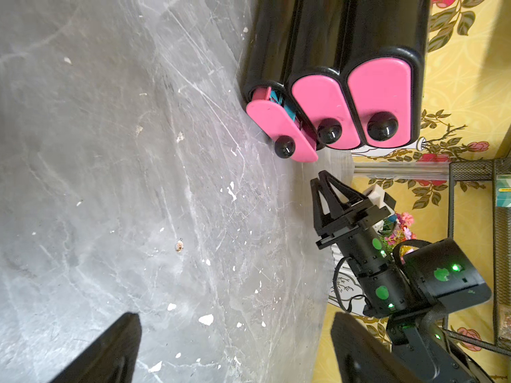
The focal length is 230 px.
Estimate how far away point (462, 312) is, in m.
0.589
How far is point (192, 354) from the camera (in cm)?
26.4
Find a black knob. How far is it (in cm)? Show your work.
Position in the image: (384, 124)
Edge pixels: (382, 112), (382, 140)
Apparent size = 140 - 112 = 28 px
Real size ≈ 2.8 cm
Depth = focal length * real size / apparent size = 230 * 2.8 / 28 = 23.0 cm
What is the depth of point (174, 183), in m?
0.226
